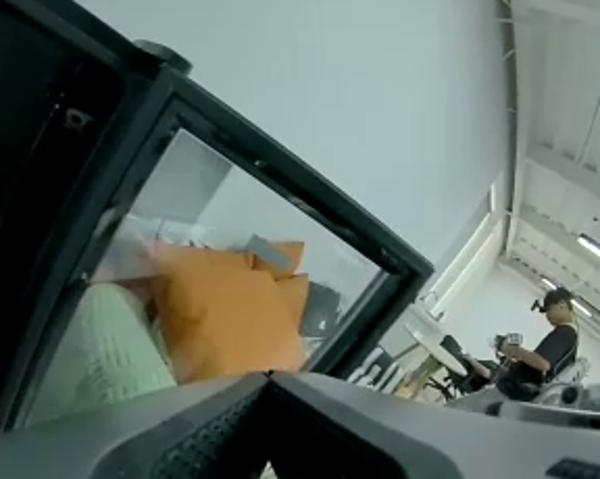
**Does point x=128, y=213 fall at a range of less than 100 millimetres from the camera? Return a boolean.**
False

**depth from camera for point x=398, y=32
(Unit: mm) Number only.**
1194

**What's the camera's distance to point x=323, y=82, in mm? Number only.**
1107

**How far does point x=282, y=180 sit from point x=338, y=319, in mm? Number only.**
198

